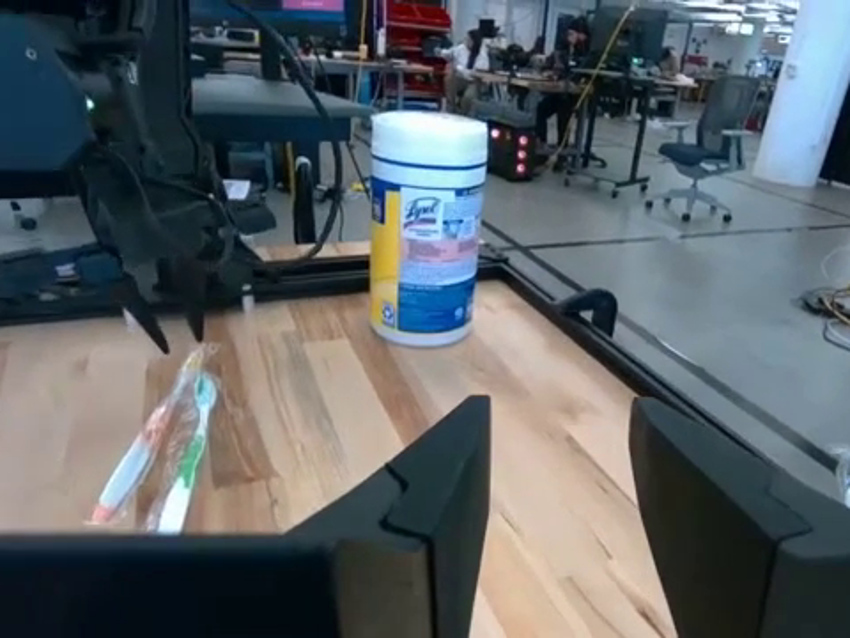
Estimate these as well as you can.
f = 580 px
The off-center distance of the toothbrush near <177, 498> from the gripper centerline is 21.9 cm to the left.
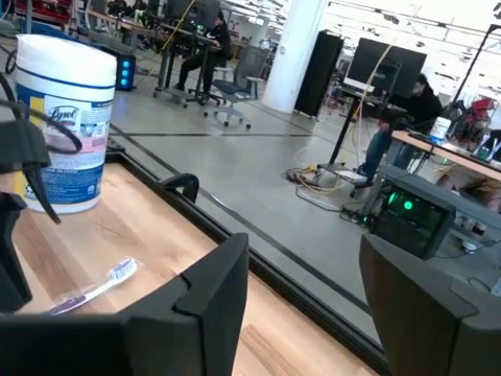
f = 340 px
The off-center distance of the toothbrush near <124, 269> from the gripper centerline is 18.7 cm to the left.
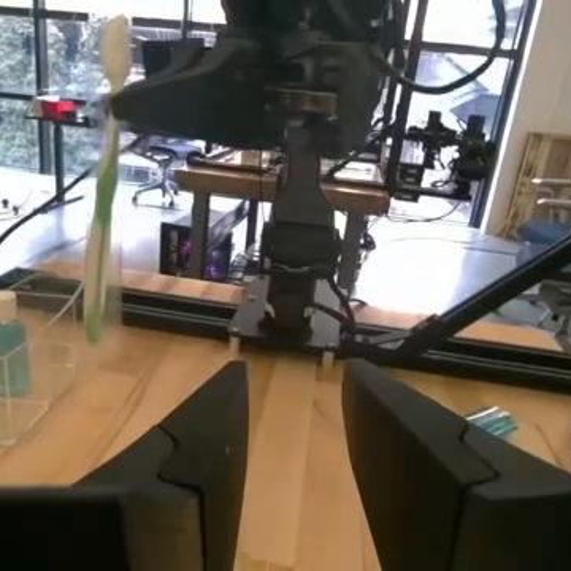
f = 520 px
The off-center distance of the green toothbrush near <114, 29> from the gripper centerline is 8.1 cm to the left.
